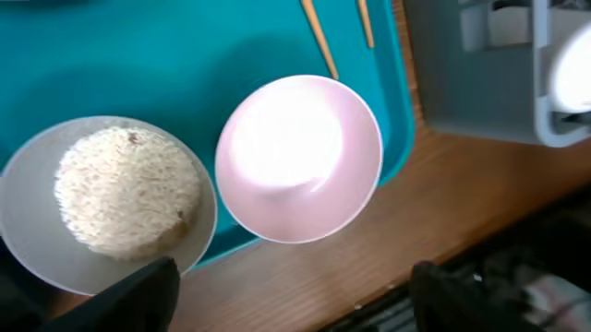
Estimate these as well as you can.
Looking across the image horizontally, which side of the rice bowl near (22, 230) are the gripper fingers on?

Right

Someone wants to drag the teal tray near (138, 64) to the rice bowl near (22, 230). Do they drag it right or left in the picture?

Left

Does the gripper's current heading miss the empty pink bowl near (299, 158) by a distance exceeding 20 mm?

Yes

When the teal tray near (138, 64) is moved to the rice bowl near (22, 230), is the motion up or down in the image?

Down

